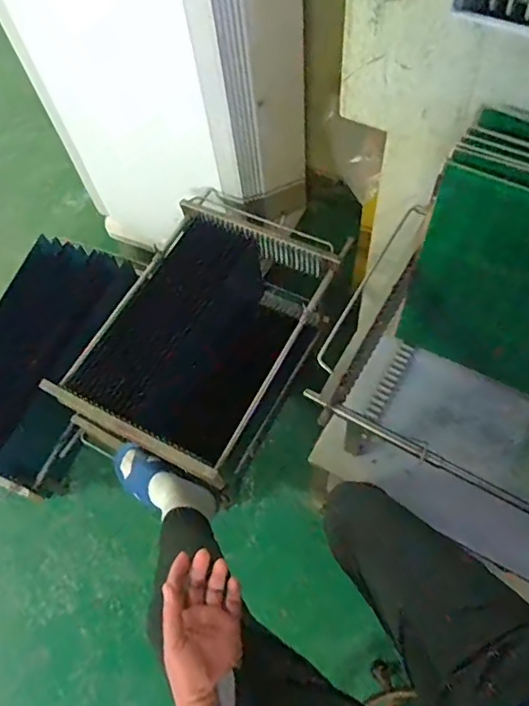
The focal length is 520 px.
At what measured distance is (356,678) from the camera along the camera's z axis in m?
1.168

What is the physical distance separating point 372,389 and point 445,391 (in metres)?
0.132

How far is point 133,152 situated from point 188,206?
36.2 cm

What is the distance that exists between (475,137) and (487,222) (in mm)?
105

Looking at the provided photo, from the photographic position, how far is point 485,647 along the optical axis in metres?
0.585

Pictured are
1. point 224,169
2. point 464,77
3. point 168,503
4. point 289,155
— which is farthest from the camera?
point 289,155

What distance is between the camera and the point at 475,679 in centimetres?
57.4

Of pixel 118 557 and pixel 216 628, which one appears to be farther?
pixel 118 557

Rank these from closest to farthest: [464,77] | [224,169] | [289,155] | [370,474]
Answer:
1. [464,77]
2. [370,474]
3. [224,169]
4. [289,155]

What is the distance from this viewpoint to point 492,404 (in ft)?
2.979

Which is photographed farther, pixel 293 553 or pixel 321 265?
pixel 293 553

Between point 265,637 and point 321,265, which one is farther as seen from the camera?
point 321,265

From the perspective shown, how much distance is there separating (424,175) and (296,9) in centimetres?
74.0

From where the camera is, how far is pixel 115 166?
59.76 inches

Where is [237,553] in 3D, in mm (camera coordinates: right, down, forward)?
(-66, 494, 1277)

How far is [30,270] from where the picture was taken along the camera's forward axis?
4.629 feet

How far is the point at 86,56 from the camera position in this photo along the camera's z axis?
48.04 inches

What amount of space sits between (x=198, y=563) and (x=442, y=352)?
57.3 centimetres

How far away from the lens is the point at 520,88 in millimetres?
665

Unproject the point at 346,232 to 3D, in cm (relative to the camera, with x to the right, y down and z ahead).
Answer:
(29.8, -43.7, 186.8)

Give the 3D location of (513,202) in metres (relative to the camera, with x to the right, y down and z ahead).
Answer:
(0.294, -0.178, 0.610)

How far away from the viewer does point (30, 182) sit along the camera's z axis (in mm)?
2059

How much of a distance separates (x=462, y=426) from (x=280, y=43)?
1.097 m
